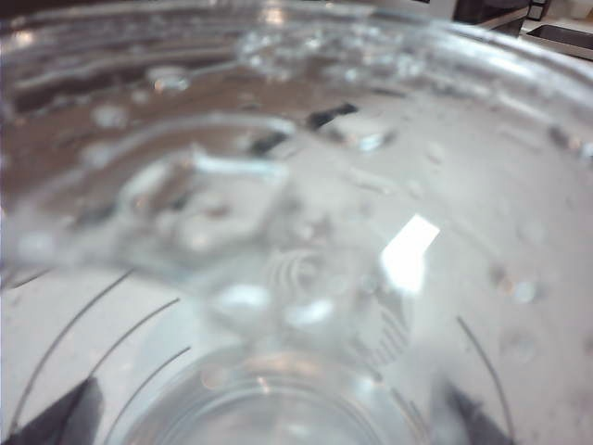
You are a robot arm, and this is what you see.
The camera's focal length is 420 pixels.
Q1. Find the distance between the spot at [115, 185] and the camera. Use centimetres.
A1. 23.6

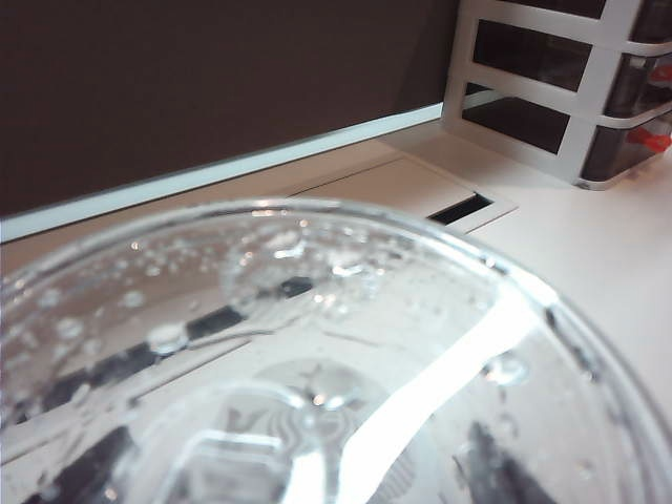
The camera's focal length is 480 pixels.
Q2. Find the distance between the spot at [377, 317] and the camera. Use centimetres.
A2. 25.6

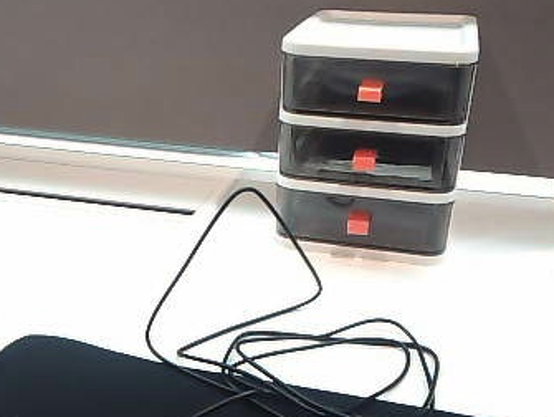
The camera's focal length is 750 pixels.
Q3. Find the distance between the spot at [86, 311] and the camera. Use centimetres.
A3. 47.8

